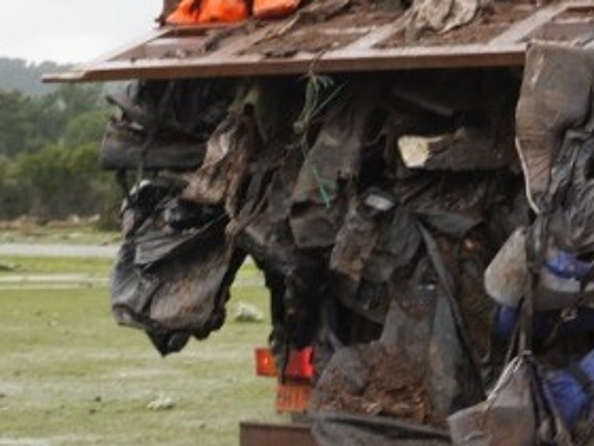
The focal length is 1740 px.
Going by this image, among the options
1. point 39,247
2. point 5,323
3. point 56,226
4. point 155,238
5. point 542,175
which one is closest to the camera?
point 542,175

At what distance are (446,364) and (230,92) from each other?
151 cm

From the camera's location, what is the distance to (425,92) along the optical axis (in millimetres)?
6527

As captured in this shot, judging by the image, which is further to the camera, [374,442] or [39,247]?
[39,247]

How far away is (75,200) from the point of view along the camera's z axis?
4150cm

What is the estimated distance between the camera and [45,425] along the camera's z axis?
1071 cm

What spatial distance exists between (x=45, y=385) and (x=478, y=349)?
670 centimetres

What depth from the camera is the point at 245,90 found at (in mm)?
6880

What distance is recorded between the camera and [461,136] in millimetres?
6381

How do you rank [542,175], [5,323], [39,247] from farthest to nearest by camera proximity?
1. [39,247]
2. [5,323]
3. [542,175]

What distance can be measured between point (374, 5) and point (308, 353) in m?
1.44

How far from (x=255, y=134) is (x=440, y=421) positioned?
1.40m

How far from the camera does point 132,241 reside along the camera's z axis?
718 centimetres

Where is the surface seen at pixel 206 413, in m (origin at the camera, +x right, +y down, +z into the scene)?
(-0.58, 1.22, 11.10)

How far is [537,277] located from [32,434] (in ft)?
17.8

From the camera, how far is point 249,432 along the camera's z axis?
7.17 m

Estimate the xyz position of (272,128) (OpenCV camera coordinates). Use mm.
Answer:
(-96, -371, 6853)

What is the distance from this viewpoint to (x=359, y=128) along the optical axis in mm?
6536

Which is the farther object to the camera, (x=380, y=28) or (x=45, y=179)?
(x=45, y=179)

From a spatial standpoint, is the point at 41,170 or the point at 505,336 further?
the point at 41,170

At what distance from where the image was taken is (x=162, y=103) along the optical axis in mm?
7145

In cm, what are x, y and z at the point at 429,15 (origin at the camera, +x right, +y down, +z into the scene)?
(50, -77, 653)

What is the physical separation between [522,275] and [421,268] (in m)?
0.87
